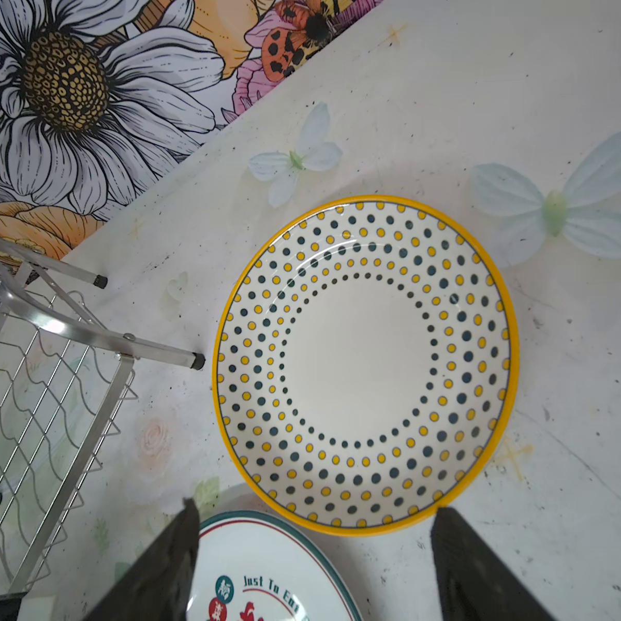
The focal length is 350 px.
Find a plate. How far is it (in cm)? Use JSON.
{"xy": [365, 369], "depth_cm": 26.0}
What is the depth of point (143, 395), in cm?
39.7
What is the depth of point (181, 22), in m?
0.357
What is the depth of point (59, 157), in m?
0.437
